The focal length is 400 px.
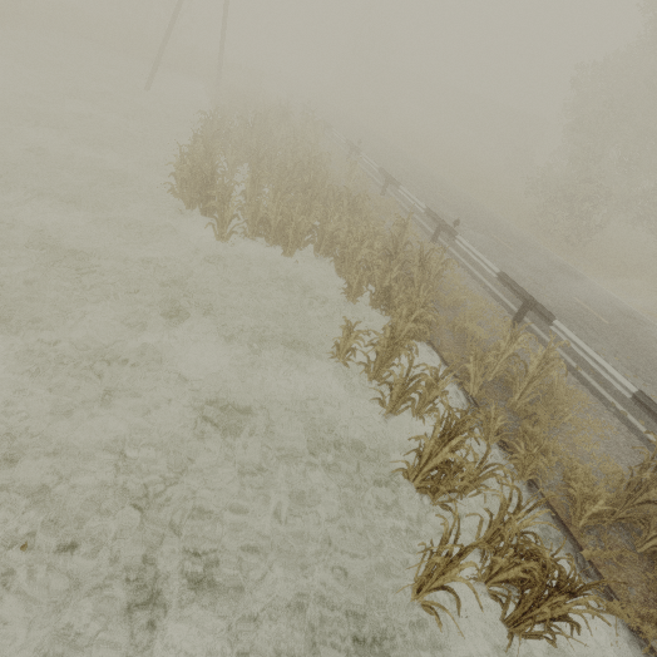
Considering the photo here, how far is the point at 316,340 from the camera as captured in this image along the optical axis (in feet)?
29.7

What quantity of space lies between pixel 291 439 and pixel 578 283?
1439cm

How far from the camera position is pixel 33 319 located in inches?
279

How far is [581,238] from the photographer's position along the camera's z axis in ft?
67.4

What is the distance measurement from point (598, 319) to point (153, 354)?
44.0 ft

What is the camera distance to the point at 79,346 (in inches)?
271

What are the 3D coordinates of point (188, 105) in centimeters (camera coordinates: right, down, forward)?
(-816, -1296, 2364)

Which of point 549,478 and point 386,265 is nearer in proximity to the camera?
point 549,478

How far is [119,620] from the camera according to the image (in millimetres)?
4106

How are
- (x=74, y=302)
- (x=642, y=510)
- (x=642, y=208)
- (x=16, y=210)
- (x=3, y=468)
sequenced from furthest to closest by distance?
(x=642, y=208), (x=16, y=210), (x=74, y=302), (x=642, y=510), (x=3, y=468)

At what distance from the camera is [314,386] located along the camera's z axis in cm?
782

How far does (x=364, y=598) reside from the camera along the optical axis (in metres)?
4.97

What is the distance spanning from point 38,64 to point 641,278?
1254 inches

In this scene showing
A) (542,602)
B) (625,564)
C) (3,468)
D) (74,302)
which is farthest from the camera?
(74,302)

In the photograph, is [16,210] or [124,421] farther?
[16,210]

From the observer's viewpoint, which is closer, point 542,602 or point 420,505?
point 542,602

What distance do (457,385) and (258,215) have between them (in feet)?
22.9

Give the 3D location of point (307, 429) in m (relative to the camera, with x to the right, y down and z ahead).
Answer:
(-0.36, 1.75, 6.91)

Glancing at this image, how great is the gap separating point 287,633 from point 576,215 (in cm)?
2357

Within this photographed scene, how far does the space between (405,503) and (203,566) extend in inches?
123

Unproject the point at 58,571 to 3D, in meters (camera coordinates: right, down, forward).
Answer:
(-2.92, 2.63, 4.29)

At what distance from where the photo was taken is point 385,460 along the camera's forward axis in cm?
686

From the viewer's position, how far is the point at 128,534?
15.7 ft
